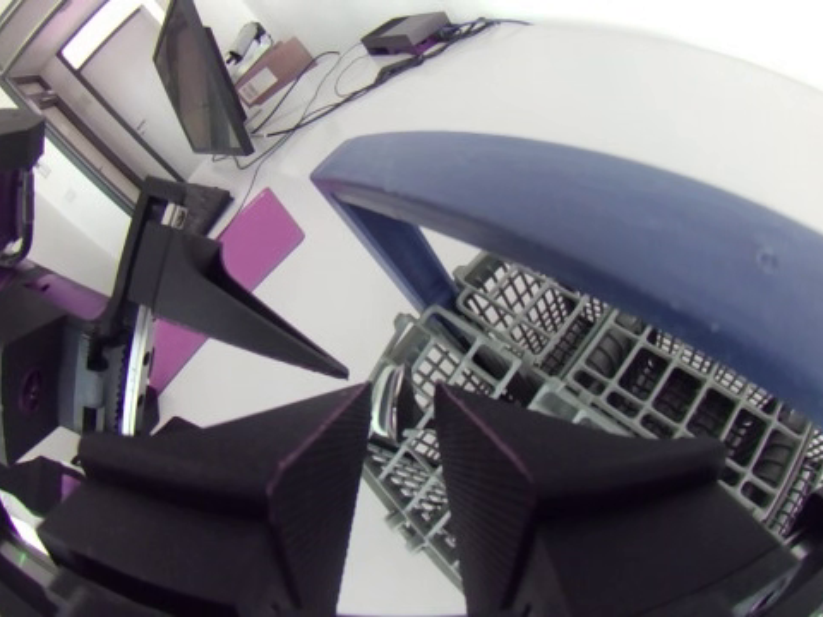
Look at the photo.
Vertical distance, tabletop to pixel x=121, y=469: 22.8 cm
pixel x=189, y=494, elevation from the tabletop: 22.3 cm
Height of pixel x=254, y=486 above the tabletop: 22.0 cm
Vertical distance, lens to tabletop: 25.0 cm
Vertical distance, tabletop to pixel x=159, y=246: 21.6 cm
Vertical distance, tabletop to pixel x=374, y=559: 0.0 cm
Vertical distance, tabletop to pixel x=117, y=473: 22.9 cm
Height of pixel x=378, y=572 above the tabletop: 0.0 cm
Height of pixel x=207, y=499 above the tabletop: 22.1 cm
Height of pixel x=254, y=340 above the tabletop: 17.4 cm
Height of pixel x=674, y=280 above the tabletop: 21.9 cm
